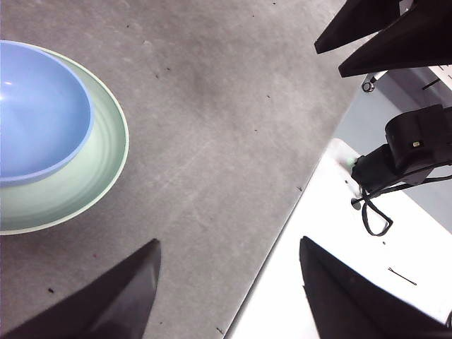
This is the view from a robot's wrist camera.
Ignoring sideways offset, the blue bowl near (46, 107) is ahead of the fingertips along the approach axis by 20.1 cm.
Getting the TCP in line with the blue bowl takes 17.6 cm left and 1.9 cm up.
The forward distance from the fingertips along the gripper's pointing direction to the green plate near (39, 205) is 14.4 cm.
Measured against the claw, the green plate lies left.
